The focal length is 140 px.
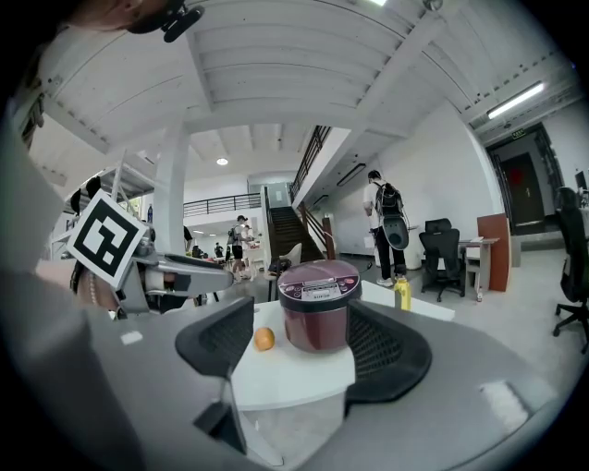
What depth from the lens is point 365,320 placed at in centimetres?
6.8

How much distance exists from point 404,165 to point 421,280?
6.938ft

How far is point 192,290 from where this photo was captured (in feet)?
0.45

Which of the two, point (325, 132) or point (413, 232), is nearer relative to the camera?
point (413, 232)

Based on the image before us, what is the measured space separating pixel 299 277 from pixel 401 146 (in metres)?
3.22

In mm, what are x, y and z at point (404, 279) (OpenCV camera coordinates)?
(357, 146, 370)

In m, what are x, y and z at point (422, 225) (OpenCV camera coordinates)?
(2.325, -0.165, 1.985)

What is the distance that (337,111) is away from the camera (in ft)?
4.71

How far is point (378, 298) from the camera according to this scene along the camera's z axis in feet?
1.88

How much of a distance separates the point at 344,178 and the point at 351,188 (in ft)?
2.44

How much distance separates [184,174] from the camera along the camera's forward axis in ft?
4.19

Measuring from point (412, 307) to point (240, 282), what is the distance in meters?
3.62

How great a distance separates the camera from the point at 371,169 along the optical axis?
2.97 metres

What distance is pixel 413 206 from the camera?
209.6cm

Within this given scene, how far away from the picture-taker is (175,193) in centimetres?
112.7

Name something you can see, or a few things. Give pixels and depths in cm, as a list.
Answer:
- rice cooker [319,305]: 27.8 cm

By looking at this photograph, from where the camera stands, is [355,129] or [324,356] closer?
[324,356]
